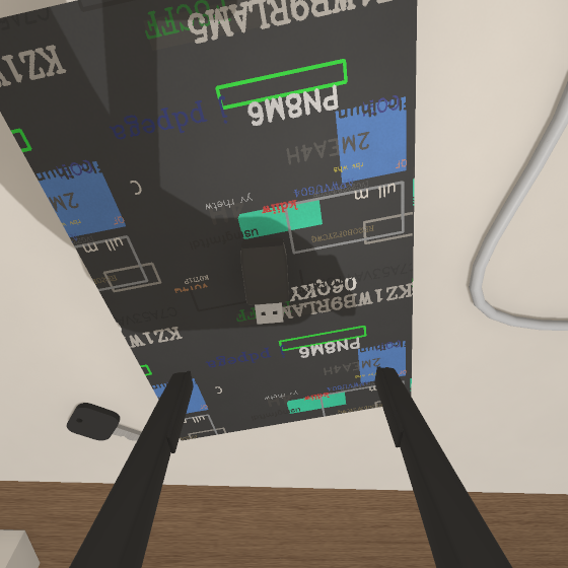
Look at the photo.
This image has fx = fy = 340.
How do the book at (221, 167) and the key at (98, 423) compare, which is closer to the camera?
The book
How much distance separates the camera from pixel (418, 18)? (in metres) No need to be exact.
0.13 metres
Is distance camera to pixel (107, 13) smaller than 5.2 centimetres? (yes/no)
No
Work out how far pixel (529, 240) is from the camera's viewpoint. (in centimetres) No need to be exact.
18 centimetres
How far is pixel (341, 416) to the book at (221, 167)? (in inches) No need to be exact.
7 inches
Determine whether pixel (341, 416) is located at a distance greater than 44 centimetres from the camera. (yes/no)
No
